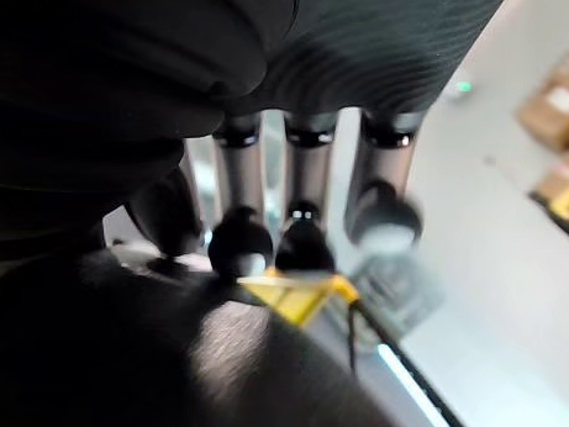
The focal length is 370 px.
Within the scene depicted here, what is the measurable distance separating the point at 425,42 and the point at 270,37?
1.39 inches

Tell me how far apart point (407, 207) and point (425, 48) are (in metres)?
0.051

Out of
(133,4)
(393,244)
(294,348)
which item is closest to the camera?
(133,4)

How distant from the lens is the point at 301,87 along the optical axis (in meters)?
0.090

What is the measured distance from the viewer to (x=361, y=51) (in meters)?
0.081

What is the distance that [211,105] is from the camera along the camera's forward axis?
0.070 metres

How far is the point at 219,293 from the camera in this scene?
0.262 ft

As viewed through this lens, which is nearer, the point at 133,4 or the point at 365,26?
the point at 133,4

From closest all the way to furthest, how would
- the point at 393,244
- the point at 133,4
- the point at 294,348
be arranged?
the point at 133,4, the point at 294,348, the point at 393,244

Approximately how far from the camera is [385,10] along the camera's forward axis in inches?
2.83

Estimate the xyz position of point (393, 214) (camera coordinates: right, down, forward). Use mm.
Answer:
(34, 1, 121)

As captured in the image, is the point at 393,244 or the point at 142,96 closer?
the point at 142,96

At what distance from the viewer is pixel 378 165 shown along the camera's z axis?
122mm

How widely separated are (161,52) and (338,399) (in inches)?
2.20

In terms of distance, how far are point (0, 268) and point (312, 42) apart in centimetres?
7.7

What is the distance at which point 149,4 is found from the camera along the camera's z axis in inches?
1.76

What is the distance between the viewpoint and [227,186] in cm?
12.7

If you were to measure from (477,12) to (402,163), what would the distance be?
4.8 centimetres

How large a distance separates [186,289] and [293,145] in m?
0.070

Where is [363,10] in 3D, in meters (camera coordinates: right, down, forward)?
(0.013, -0.035, 0.070)

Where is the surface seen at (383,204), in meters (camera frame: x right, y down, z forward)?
(0.031, -0.002, 0.121)

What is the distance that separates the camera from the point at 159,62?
5.2cm
